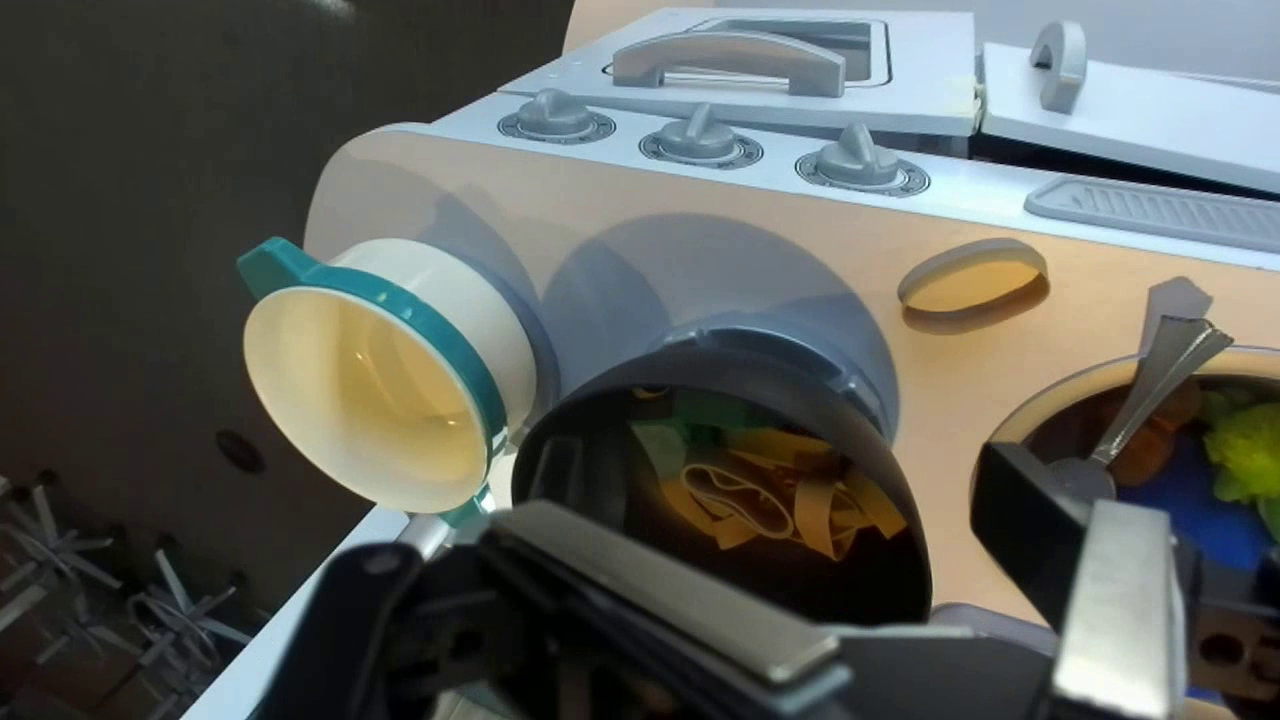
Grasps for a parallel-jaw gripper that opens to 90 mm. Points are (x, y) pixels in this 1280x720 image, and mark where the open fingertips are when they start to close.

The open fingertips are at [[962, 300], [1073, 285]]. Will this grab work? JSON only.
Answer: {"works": false, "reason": "slips"}

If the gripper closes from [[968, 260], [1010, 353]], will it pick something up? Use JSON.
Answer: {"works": true}

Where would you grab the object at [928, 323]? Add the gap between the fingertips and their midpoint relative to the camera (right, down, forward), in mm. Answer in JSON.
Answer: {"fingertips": [[969, 279], [989, 341]], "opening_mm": 29, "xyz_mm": [132, -21, 287]}

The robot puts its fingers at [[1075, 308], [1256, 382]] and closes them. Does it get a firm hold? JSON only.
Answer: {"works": true}

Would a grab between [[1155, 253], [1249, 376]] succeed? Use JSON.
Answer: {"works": true}

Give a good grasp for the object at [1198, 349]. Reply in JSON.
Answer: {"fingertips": [[1089, 343], [1273, 353]]}

